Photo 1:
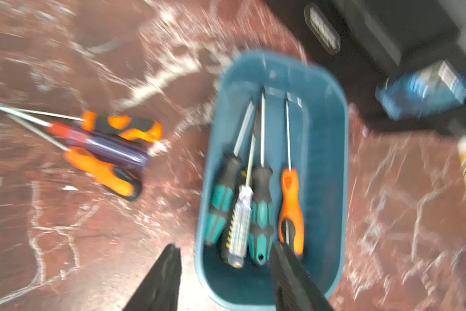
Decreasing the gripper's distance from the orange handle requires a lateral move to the left.
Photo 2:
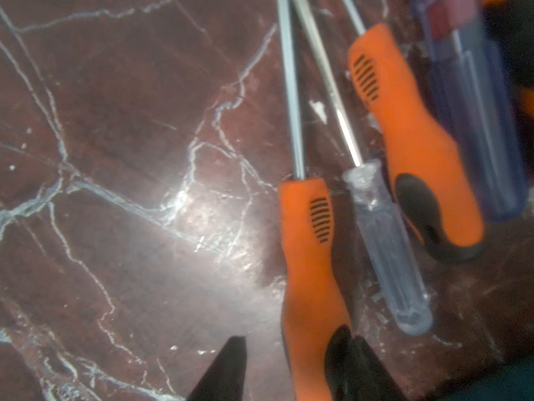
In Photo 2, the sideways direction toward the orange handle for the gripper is right.
